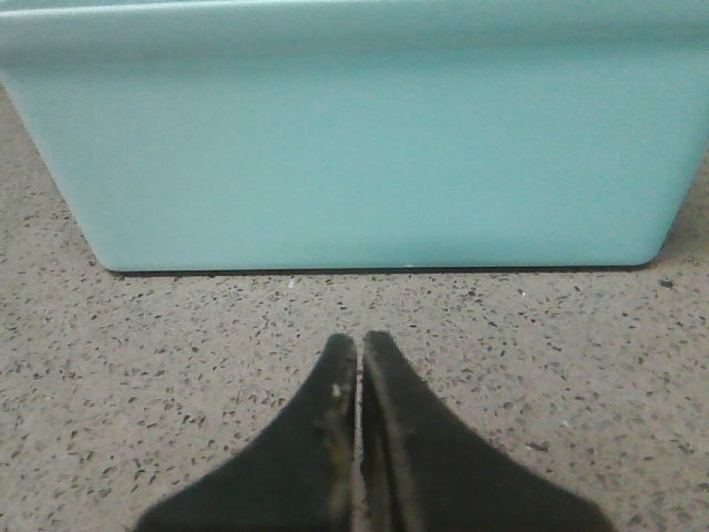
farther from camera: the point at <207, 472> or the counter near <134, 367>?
counter near <134, 367>
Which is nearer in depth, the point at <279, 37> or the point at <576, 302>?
point at <279, 37>
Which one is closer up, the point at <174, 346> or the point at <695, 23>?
point at <695, 23>
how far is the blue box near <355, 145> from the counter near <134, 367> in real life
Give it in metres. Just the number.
0.105
